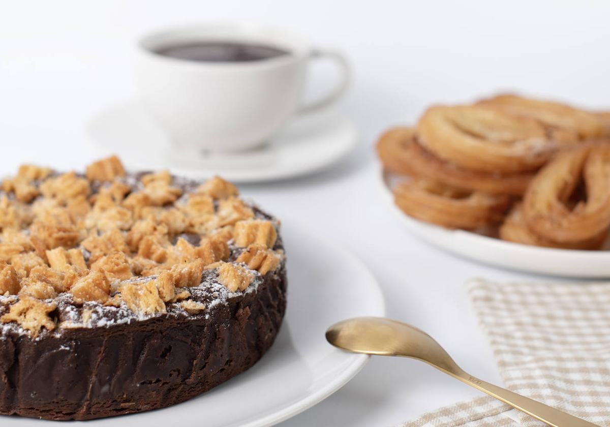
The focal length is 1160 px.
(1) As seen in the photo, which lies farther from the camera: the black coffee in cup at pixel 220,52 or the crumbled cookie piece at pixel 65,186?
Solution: the black coffee in cup
